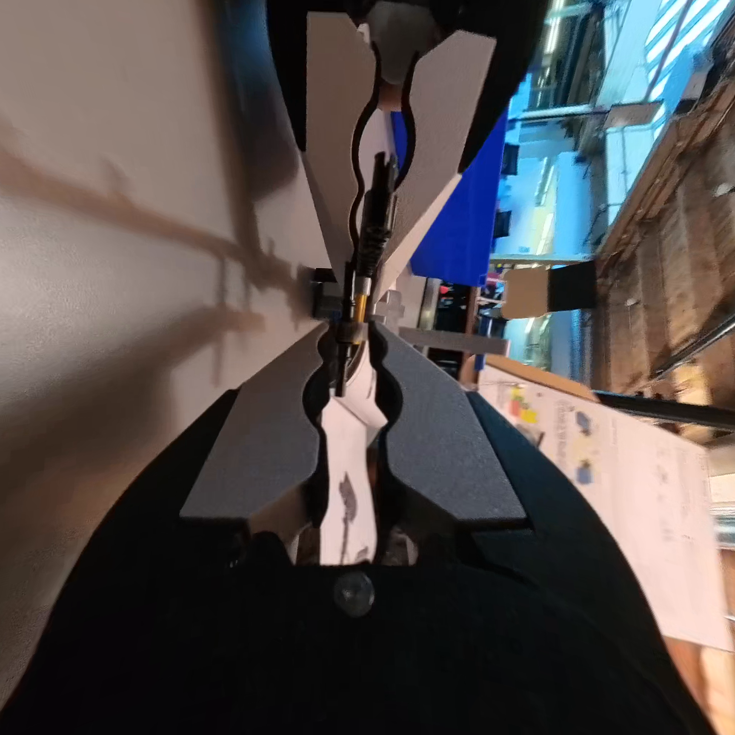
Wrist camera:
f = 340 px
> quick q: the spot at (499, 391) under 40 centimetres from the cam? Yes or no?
no
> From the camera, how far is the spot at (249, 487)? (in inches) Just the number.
2.7
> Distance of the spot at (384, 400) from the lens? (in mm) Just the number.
105
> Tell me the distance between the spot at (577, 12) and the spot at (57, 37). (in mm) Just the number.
7688
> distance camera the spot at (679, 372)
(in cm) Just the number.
471.8
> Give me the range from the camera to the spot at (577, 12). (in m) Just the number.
4.916
